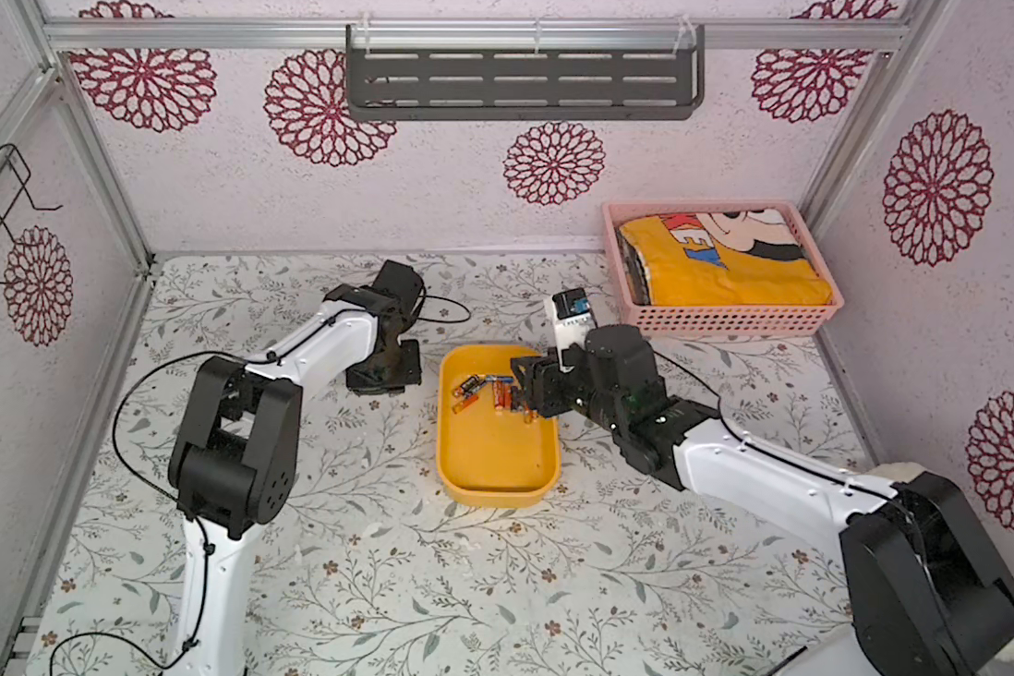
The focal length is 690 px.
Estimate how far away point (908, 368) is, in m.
1.01
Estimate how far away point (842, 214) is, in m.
1.16
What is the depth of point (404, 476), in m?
0.97
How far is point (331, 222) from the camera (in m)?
1.23
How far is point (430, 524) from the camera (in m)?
0.92
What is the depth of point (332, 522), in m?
0.93
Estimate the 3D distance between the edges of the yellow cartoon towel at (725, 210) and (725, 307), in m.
0.21
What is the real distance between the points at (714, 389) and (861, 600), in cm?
60.7
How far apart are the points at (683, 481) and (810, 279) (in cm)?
63.3
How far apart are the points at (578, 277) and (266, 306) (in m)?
0.55
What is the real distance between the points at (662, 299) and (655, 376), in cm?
41.3
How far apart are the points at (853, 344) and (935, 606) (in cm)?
79.1
